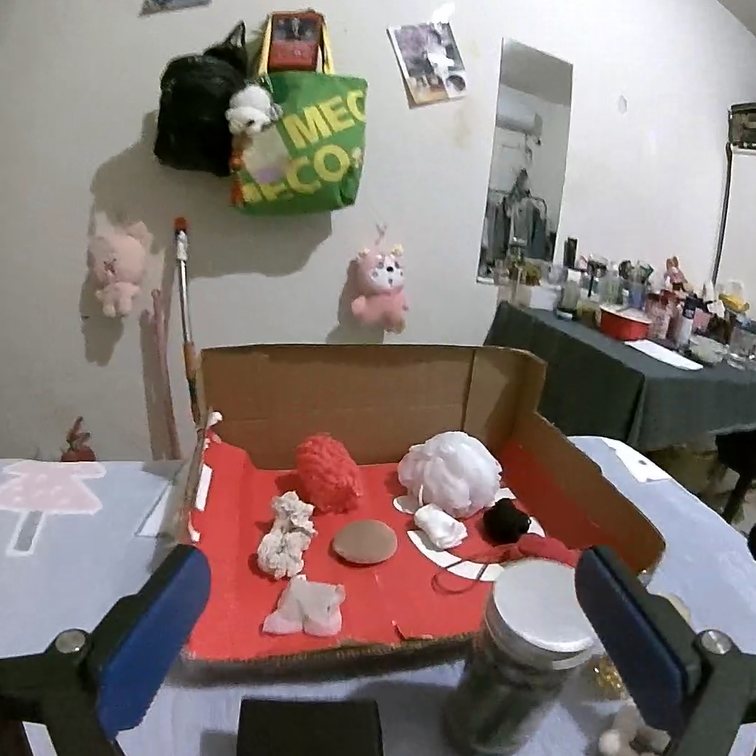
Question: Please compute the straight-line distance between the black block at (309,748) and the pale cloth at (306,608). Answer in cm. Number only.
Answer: 13.1

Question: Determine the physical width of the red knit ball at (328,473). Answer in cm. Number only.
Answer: 5.8

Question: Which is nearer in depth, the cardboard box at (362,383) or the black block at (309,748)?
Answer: black block

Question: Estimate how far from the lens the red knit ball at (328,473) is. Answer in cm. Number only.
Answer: 39.6

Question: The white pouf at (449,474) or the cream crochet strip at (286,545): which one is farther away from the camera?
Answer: white pouf

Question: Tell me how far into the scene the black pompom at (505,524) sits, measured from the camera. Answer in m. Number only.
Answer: 0.385

